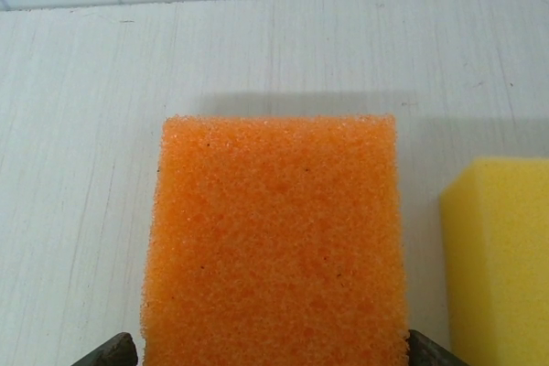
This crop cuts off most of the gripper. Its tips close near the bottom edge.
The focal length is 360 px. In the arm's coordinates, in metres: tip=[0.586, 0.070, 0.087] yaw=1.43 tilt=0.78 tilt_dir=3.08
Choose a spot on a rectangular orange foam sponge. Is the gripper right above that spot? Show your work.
Rectangular orange foam sponge: at (275, 328)
Spot straight below the gripper: (267, 350)
Offset right in the image ≈ 0.002 m
Offset up in the image ≈ 0.005 m
Image right, in the arm's axes = (cos(yaw), sin(yaw)) = (cos(1.43), sin(1.43)) = (0.140, 0.990)
Image up, in the arm's axes = (-sin(yaw), cos(yaw)) = (-0.990, 0.140)
Move = offset right · image right + offset up · image up = 0.002 · (0.140, 0.990) + 0.005 · (-0.990, 0.140) = (-0.005, 0.003) m
Target = tip + move = (0.586, 0.070) + (-0.005, 0.003) = (0.581, 0.073) m
Distance to move = √((-0.005)² + 0.003²) = 0.006 m
Lined up (within 0.02 m)? 0.006 < 0.02, so yes
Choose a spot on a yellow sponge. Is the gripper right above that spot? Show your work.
Yellow sponge: at (495, 209)
Spot straight below the gripper: (267, 350)
Offset right in the image ≈ 0.059 m
Offset up in the image ≈ 0.035 m
Image right, in the arm's axes = (cos(yaw), sin(yaw)) = (cos(1.43), sin(1.43)) = (0.140, 0.990)
Image up, in the arm's axes = (-sin(yaw), cos(yaw)) = (-0.990, 0.140)
Move = offset right · image right + offset up · image up = 0.059 · (0.140, 0.990) + 0.035 · (-0.990, 0.140) = (-0.026, 0.063) m
Target = tip + move = (0.586, 0.070) + (-0.026, 0.063) = (0.560, 0.133) m
Distance to move = √((-0.026)² + 0.063²) = 0.068 m
Lined up (within 0.02 m)? 0.068 ≥ 0.02, so no
